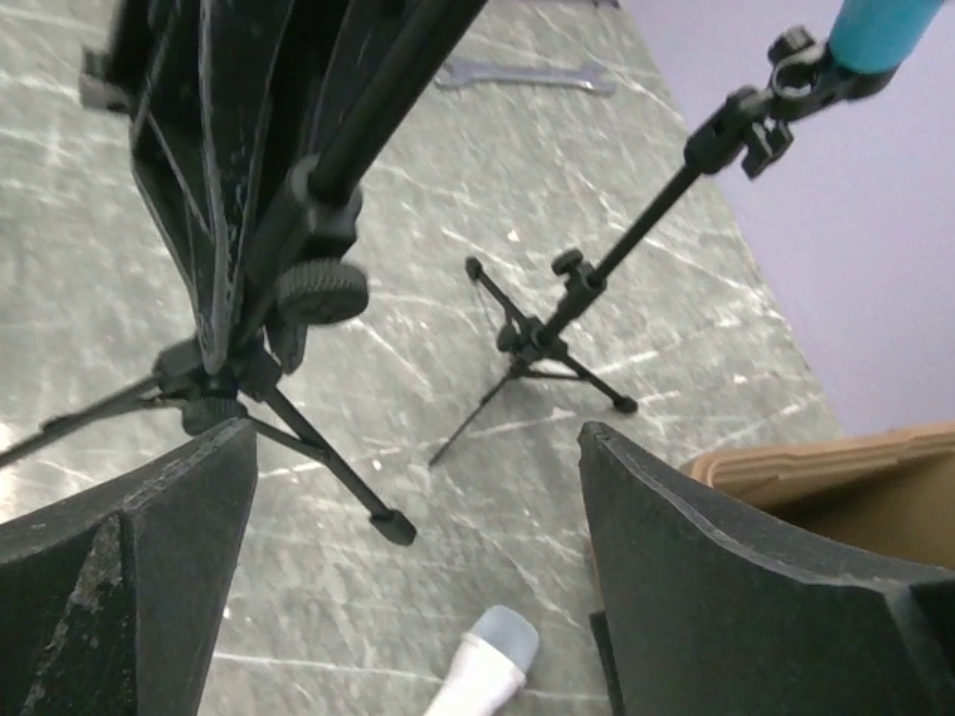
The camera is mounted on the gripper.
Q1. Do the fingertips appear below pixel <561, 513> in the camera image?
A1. no

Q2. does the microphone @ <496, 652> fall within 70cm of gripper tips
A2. yes

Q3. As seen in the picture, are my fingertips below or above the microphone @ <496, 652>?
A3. above

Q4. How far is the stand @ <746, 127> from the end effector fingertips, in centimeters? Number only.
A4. 22.3

